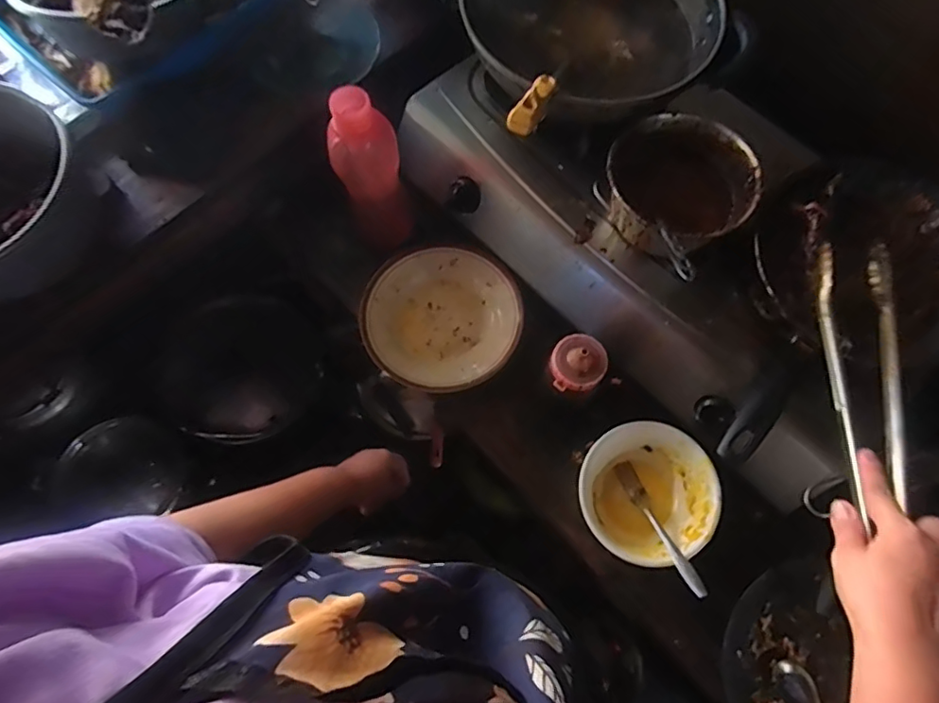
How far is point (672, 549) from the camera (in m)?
0.629
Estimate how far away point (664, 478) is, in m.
0.631
